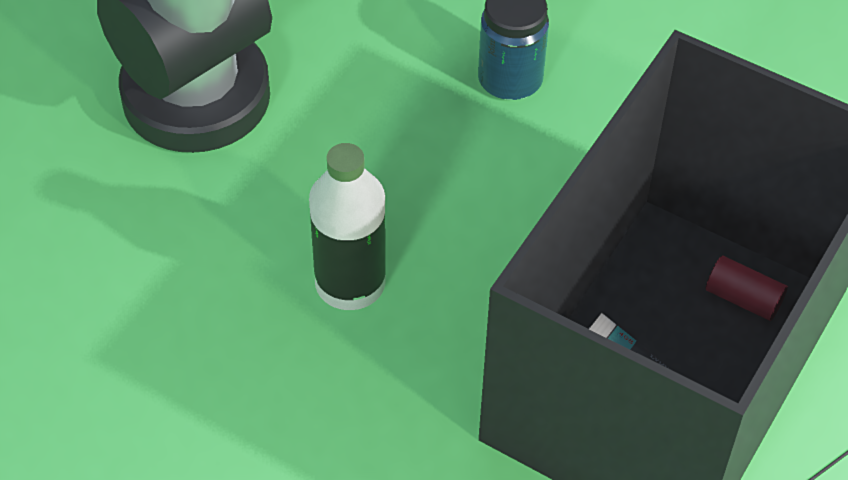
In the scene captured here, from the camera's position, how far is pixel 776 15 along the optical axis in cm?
168.9

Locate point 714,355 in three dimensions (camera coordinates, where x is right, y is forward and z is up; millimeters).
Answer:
(247, 1448, -98)

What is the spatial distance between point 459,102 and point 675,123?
25.0 cm

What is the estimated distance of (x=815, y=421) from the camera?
1.415m

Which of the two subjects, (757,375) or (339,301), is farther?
(339,301)

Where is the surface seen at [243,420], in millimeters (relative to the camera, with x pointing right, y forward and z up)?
(-150, 1409, -150)

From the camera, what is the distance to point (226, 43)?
150.3cm

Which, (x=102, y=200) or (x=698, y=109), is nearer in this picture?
(x=698, y=109)

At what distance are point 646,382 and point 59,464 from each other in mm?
496

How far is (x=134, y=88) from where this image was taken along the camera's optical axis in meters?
1.576

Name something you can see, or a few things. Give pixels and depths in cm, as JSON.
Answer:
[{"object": "jar", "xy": [513, 47], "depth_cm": 155.2}, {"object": "cylinder", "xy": [746, 288], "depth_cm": 145.3}]

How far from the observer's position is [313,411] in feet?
4.641

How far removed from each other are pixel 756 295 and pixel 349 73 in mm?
452

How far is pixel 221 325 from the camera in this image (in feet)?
4.802

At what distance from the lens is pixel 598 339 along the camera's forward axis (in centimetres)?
119.8

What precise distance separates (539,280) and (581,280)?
140mm

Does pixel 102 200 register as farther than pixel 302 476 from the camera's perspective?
Yes

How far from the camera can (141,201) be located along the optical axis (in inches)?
60.71
